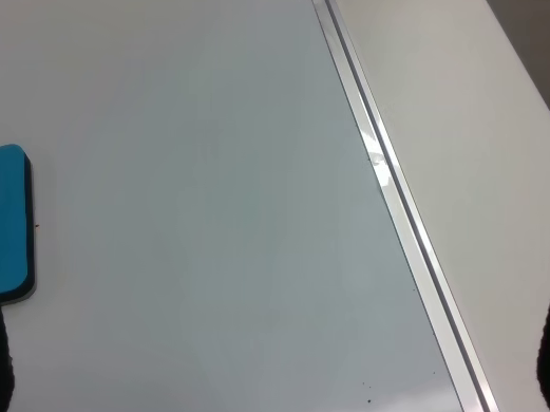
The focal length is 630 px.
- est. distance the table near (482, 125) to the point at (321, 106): 4 in.
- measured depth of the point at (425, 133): 18 in.
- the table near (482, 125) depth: 18 in.
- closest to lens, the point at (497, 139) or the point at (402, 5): The point at (497, 139).
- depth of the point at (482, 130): 18 in.
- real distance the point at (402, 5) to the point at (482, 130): 6 in.
